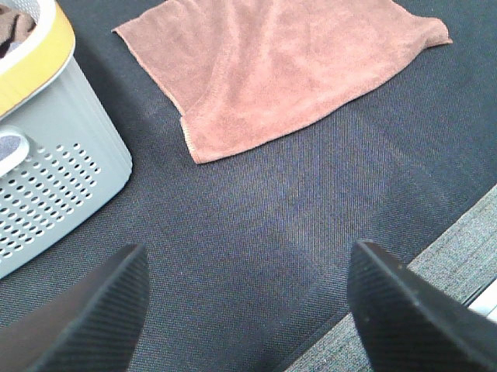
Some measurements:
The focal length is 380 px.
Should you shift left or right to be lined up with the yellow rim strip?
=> left
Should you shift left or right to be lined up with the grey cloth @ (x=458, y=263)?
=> right
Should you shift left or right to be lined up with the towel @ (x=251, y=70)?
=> right
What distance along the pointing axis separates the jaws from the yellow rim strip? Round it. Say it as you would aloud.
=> fifteen centimetres
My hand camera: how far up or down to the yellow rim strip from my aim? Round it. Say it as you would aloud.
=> up five centimetres
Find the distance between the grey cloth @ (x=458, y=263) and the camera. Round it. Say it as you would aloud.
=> thirty-four centimetres
